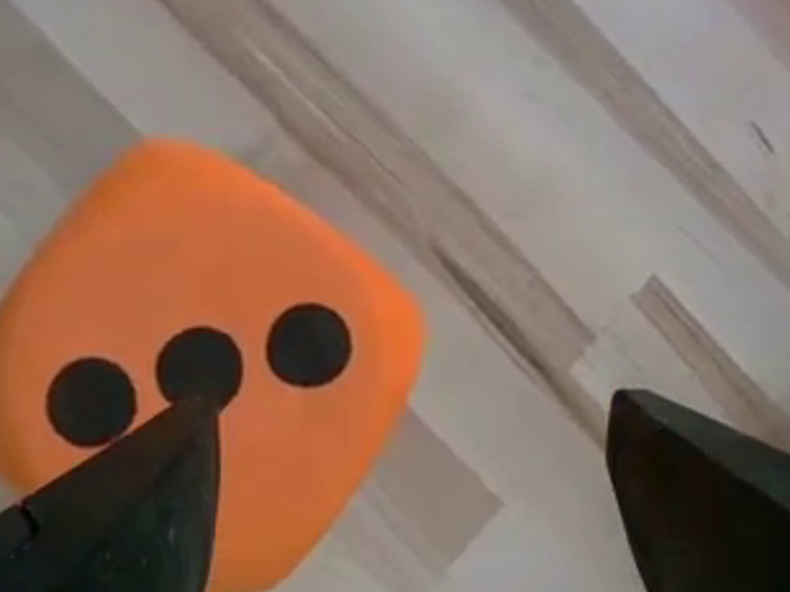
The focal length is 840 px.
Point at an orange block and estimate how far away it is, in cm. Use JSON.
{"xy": [196, 290], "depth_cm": 16.5}
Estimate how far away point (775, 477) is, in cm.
7.9
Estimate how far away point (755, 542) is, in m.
0.08
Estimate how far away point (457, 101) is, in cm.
26.2
